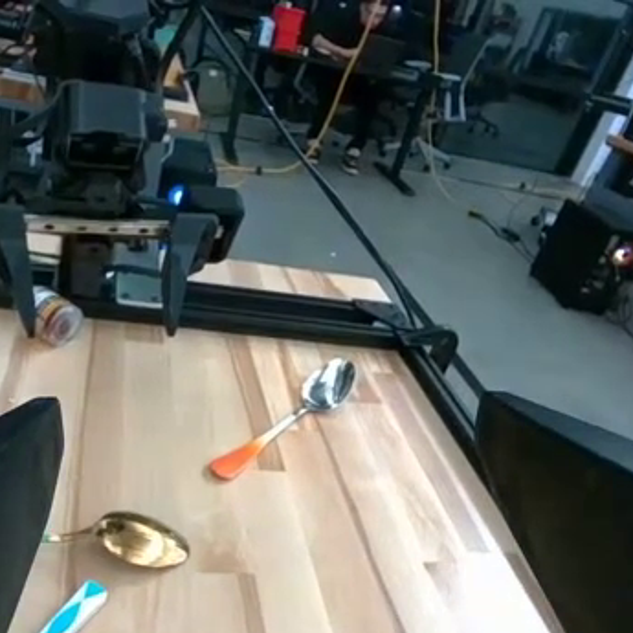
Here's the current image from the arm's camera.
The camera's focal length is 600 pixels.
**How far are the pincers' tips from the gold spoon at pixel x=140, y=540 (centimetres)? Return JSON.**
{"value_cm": 31.5}

